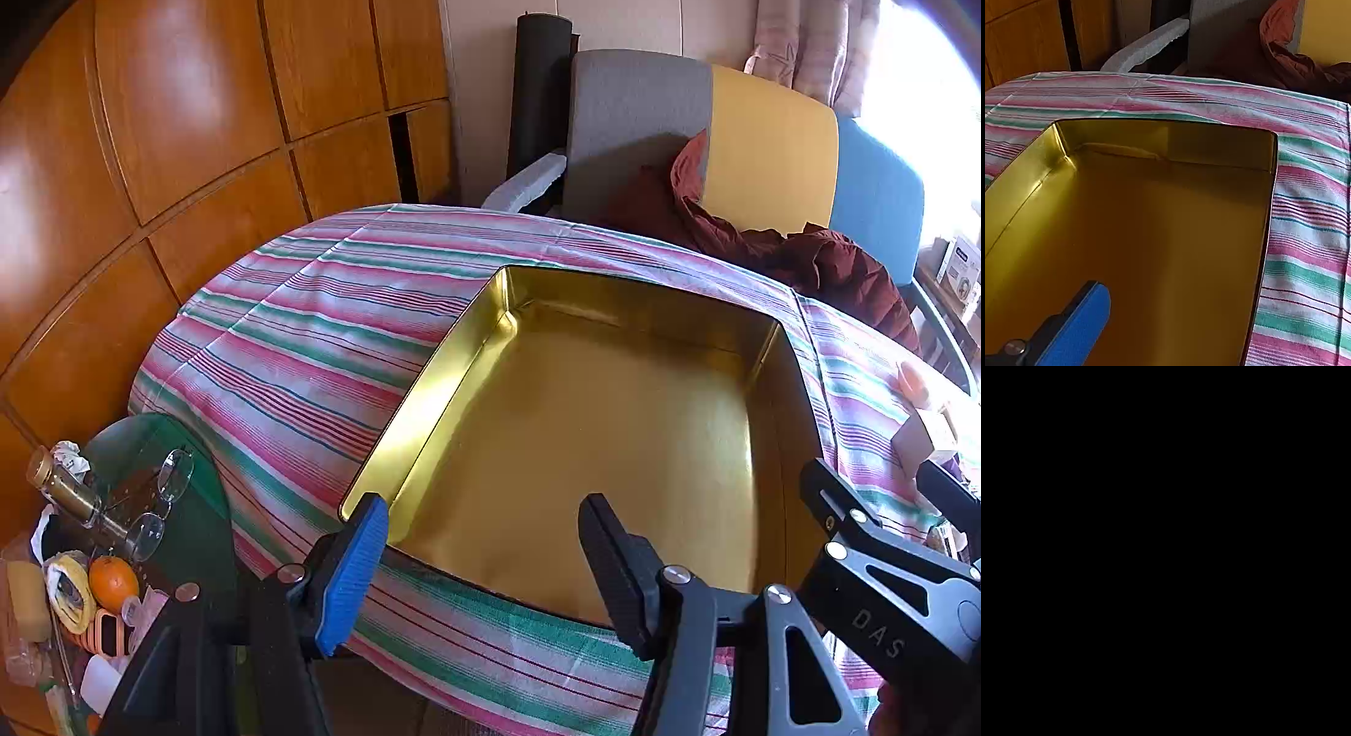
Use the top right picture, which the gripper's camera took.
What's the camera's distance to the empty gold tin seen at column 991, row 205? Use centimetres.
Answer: approximately 28.4 cm
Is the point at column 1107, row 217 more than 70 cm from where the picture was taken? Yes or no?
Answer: no
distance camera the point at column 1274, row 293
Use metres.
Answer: approximately 0.203 m
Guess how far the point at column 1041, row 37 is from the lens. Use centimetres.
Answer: approximately 95.7 cm
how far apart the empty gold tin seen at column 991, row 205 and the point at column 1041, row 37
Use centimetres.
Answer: approximately 92.0 cm
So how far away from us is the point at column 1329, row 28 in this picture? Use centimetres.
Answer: approximately 73.8 cm
